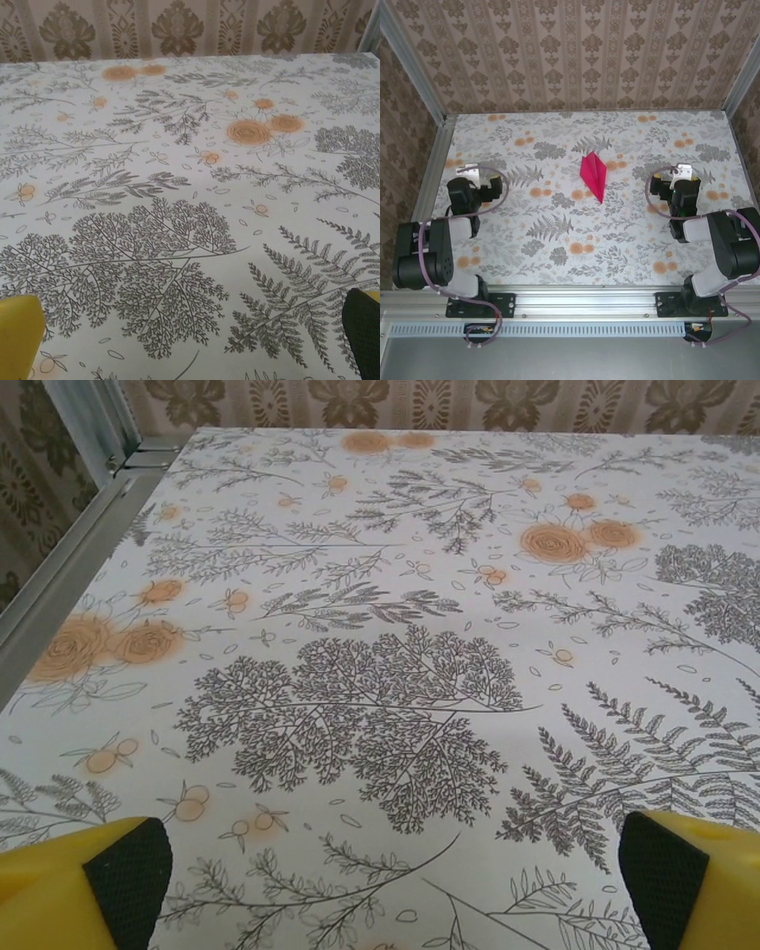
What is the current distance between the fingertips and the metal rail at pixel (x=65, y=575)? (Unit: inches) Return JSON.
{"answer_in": 11.6}

